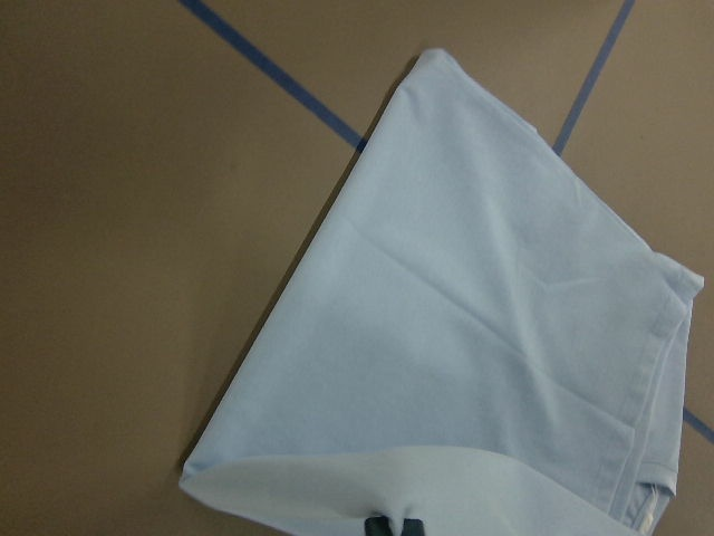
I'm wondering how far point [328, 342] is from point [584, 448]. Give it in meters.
0.233
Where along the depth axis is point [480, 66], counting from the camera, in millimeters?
398
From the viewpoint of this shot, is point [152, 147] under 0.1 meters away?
no
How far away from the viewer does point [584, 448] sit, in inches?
16.2
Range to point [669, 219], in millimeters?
472
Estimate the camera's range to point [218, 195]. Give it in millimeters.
312
